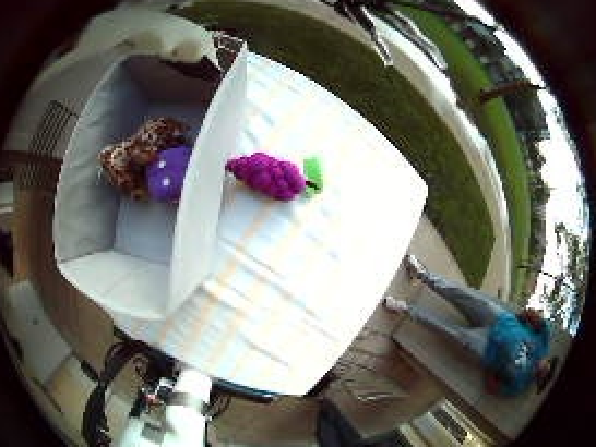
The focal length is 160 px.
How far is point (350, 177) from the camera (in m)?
0.319
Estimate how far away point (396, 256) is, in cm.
36.3
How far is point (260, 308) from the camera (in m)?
0.310
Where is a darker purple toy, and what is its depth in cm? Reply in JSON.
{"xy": [276, 177], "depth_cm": 23.5}
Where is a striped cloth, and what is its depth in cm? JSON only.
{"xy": [306, 267], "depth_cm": 31.9}
